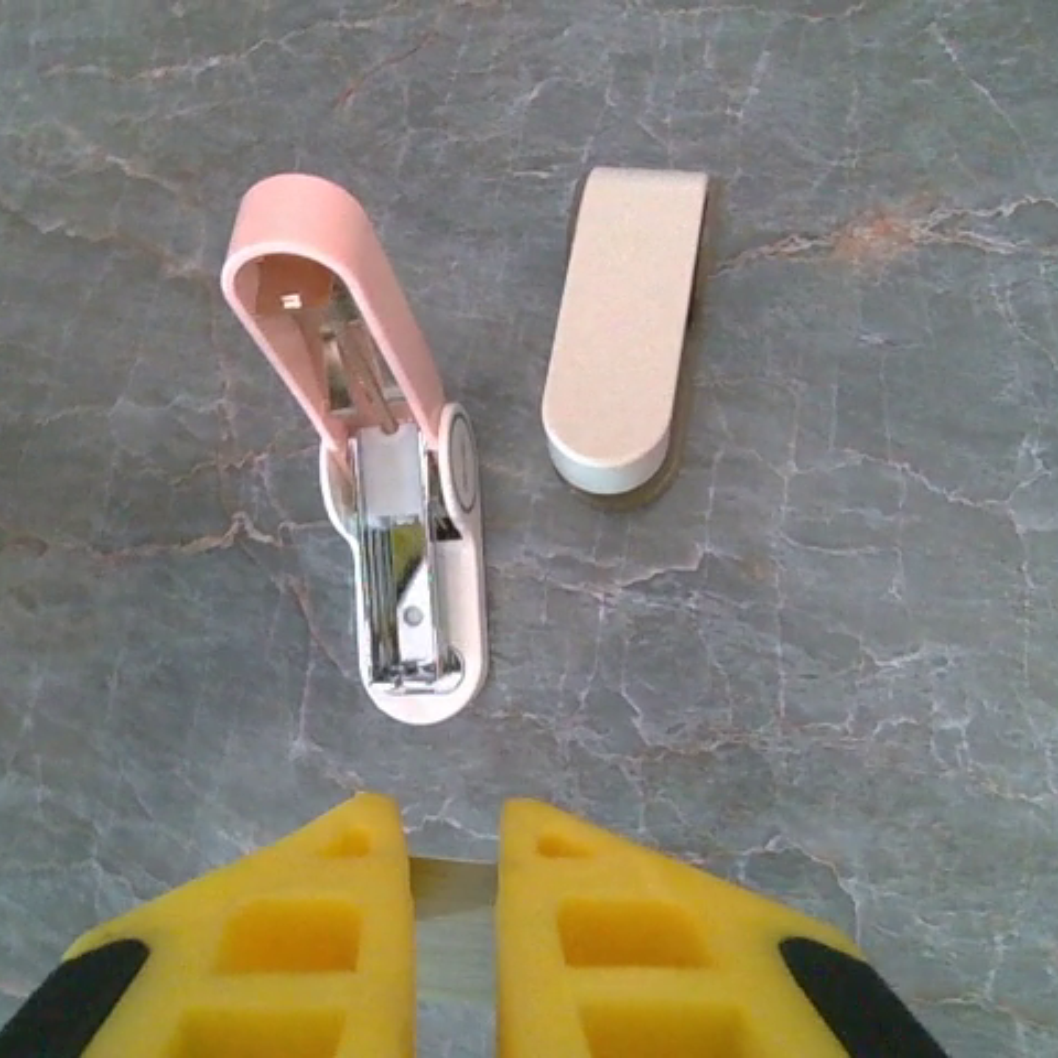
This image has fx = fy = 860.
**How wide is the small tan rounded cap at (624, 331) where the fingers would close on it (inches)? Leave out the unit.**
0.9

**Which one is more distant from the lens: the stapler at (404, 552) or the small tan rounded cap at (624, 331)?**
stapler

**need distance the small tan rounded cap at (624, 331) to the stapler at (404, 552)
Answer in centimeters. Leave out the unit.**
6.4

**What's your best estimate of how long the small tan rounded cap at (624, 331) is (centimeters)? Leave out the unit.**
6.0

